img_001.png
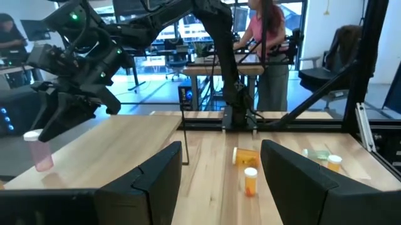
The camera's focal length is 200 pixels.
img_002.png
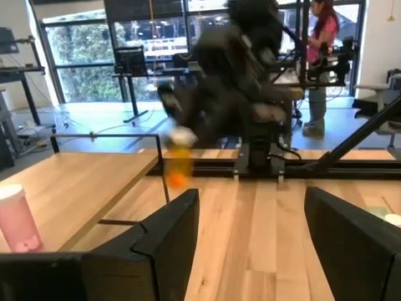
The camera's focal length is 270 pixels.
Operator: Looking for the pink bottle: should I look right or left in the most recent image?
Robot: left
